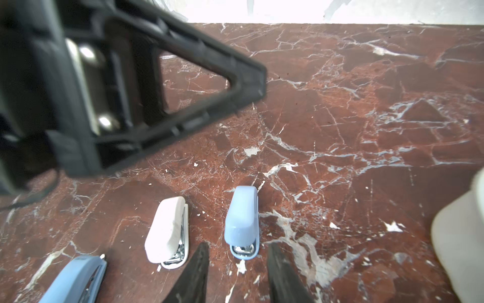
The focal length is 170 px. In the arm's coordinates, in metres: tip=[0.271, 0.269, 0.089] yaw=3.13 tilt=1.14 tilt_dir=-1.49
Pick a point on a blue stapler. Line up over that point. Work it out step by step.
Blue stapler: pixel (241, 235)
Where the gripper would land: (251, 268)
Gap right in the image ≈ -0.003 m
Gap up in the image ≈ 0.018 m
Image right, in the arm's axes = (cos(yaw), sin(yaw)) = (cos(3.13), sin(3.13)) = (-1.000, 0.012)
Image up, in the arm's axes = (-sin(yaw), cos(yaw)) = (-0.012, -1.000)
Move = gap right * image right + gap up * image up = -0.003 * (-1.000, 0.012) + 0.018 * (-0.012, -1.000) = (0.003, -0.018) m
Target = tip + move = (0.271, 0.269) + (0.003, -0.018) = (0.274, 0.251) m
Distance to move = sqrt(0.003^2 + (-0.018)^2) = 0.018 m
Lined up before the move (within 0.02 m)? 0.018 < 0.02, so yes
